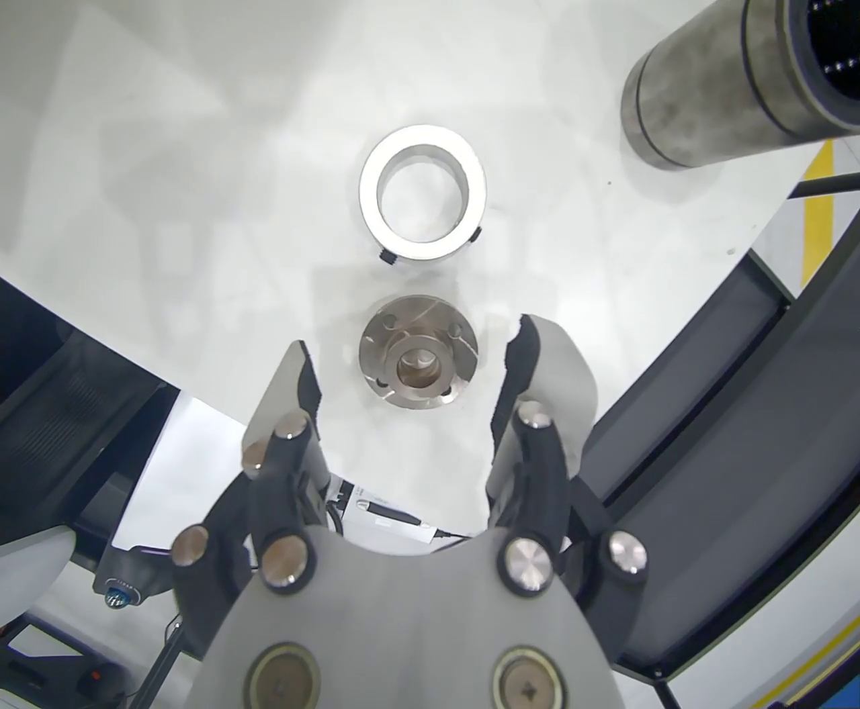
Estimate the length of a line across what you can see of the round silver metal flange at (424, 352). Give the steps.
Physical size: about 4.8 cm
Endpoints: (359, 352), (477, 352)
Apparent size = 477 - 359 = 118 px
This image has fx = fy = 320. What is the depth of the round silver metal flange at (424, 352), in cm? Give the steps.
Depth = focal length * physical size / apparent size = 320 * 4.8 / 118 = 13.0 cm
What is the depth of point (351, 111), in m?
0.125
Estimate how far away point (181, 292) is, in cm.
14.9
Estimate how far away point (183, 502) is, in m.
0.468
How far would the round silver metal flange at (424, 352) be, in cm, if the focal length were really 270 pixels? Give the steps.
Depth = focal length * physical size / apparent size = 270 * 4.8 / 118 = 11.0 cm
